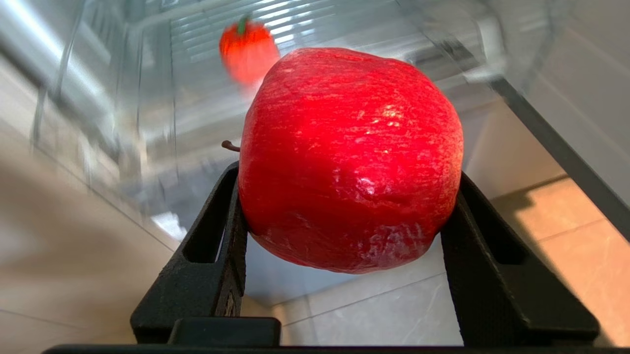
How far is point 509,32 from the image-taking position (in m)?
0.35

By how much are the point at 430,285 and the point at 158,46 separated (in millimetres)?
1047

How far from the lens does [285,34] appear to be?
461 mm

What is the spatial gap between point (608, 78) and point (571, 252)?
3.527ft

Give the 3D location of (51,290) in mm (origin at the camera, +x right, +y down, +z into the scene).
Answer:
(-652, 280, 774)

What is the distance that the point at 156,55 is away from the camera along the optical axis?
18.30 inches

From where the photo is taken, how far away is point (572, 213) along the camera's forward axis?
1149 millimetres

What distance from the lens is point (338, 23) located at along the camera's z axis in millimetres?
460

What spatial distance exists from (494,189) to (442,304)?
1.364 ft

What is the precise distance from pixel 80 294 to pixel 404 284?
969 mm

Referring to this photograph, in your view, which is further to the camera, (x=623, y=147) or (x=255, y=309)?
(x=255, y=309)

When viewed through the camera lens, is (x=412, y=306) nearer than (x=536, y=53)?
No

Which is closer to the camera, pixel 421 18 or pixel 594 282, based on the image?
pixel 421 18

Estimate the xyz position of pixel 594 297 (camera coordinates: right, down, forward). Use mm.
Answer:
(890, 383, 989)

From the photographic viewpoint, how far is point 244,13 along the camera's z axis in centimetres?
49.2

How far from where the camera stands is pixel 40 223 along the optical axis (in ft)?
1.93

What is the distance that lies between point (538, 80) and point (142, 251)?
82.9cm

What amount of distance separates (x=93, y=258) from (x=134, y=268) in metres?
0.10

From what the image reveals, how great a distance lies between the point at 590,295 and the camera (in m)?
0.99

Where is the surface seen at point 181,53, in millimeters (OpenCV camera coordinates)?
(-198, -184, 467)

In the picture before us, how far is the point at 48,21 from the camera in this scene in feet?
1.13

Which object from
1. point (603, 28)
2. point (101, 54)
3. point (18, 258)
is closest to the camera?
point (603, 28)

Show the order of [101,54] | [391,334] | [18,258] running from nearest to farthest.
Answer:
[101,54] < [18,258] < [391,334]
